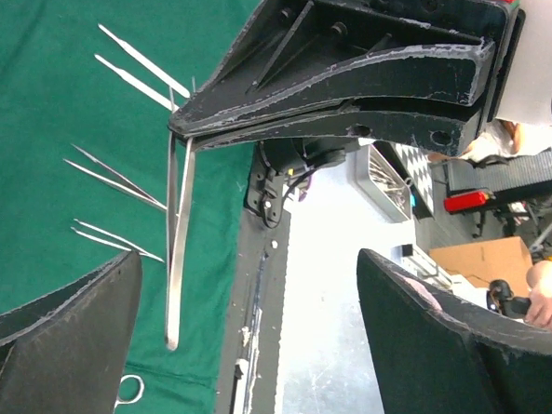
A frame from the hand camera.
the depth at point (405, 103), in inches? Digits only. 6.4
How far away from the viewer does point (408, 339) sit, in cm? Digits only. 10.0
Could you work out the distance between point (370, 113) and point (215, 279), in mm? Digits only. 332
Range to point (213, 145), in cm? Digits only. 17.6
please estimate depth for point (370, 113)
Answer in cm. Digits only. 16.8
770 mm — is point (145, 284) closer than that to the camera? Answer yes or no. yes
